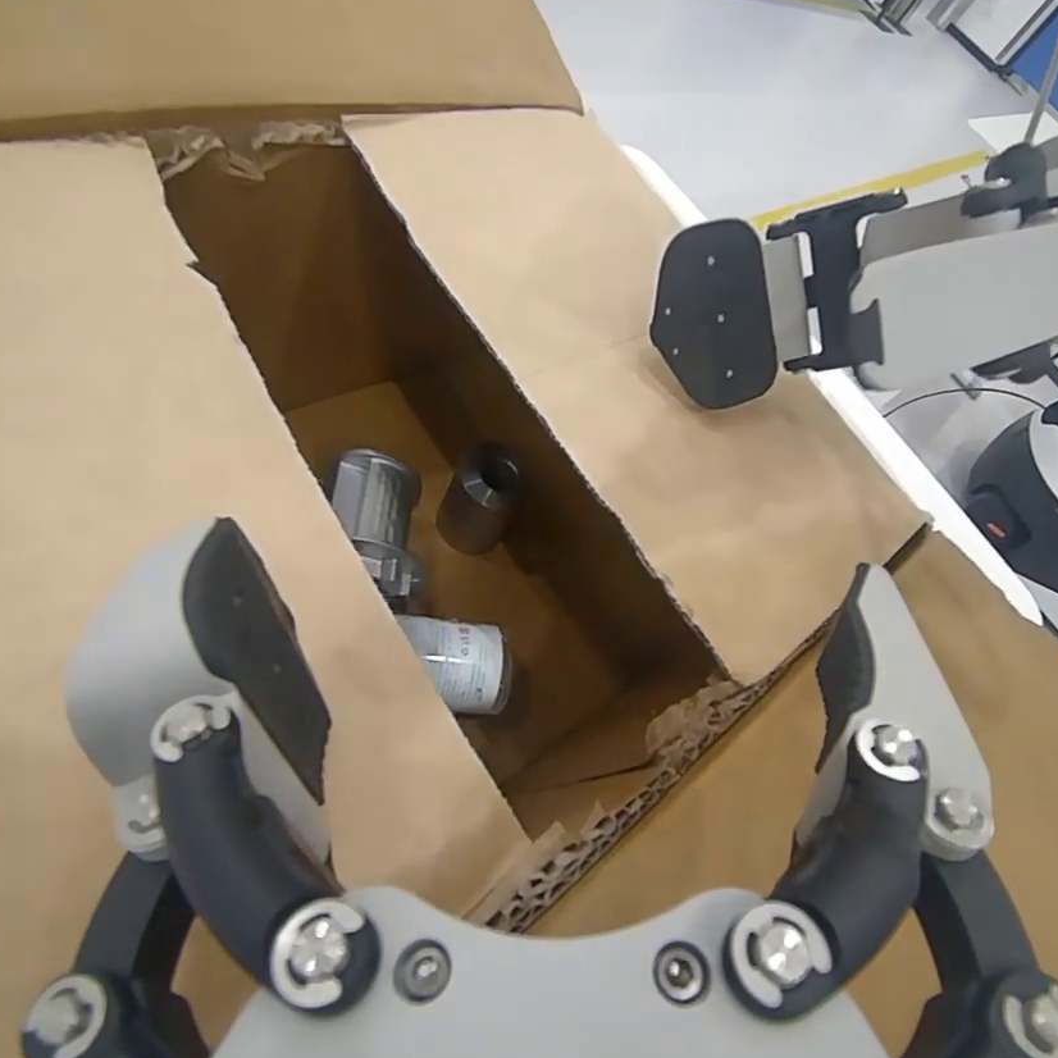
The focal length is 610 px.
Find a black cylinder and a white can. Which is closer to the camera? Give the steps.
Black cylinder: at (478, 498), depth ≈ 28.6 cm
White can: at (461, 664), depth ≈ 25.2 cm
Comparison: 25.2 < 28.6
Answer: white can
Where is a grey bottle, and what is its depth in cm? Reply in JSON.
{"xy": [374, 502], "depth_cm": 27.2}
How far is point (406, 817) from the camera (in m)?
0.130
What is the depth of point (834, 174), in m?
2.465
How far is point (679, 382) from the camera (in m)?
0.209
